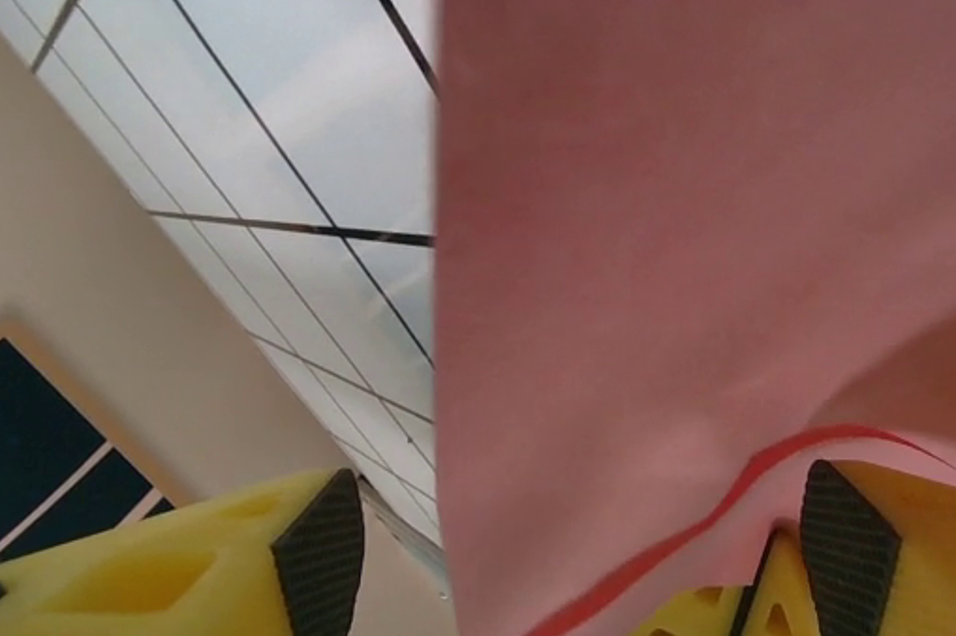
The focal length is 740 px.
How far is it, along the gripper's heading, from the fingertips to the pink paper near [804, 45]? 11 millimeters
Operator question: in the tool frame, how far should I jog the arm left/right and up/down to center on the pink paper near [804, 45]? right by 24 millimeters and up by 54 millimeters
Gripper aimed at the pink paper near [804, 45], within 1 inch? nope
